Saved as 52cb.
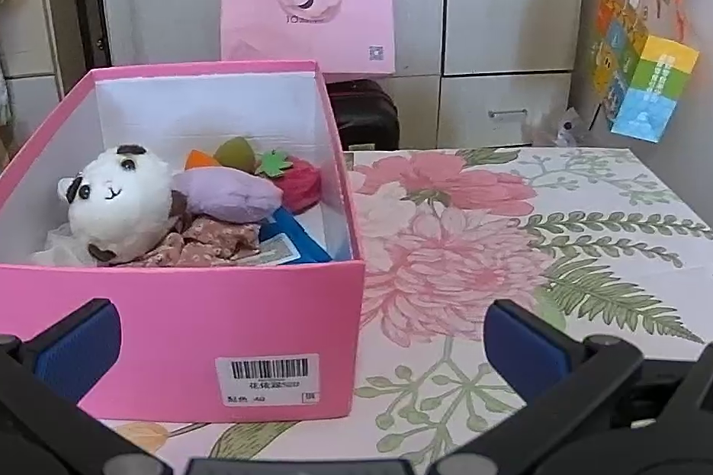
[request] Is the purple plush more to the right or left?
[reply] left
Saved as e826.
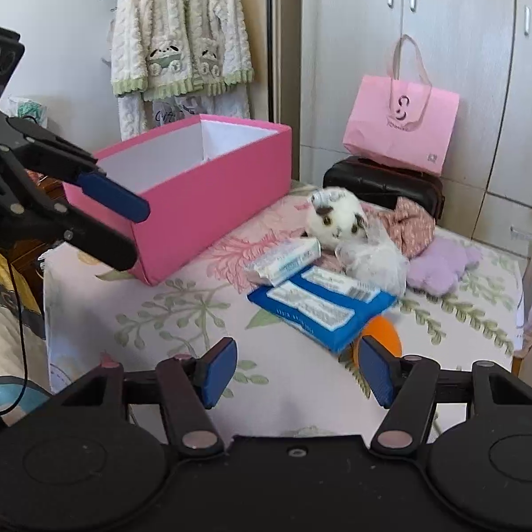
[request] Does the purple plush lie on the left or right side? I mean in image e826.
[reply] right
